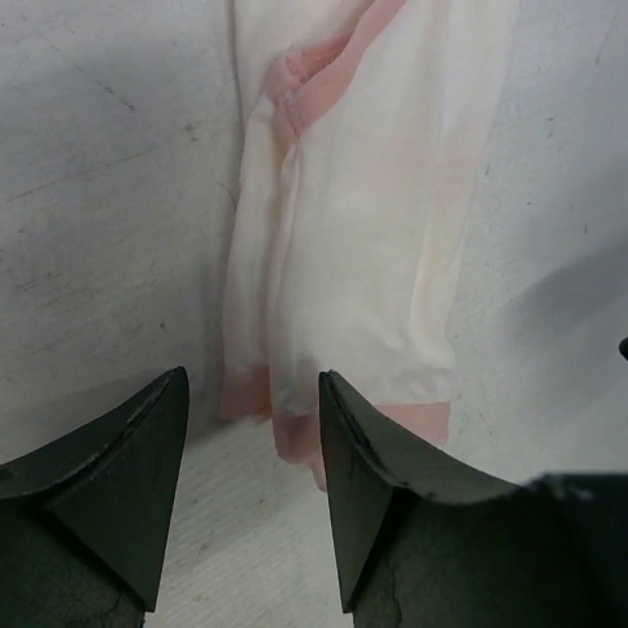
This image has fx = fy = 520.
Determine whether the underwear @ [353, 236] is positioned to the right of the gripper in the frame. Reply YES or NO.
YES
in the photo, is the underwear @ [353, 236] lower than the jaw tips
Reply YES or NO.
NO
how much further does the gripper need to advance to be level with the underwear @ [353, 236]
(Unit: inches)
1.7
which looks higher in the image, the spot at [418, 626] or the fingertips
the fingertips
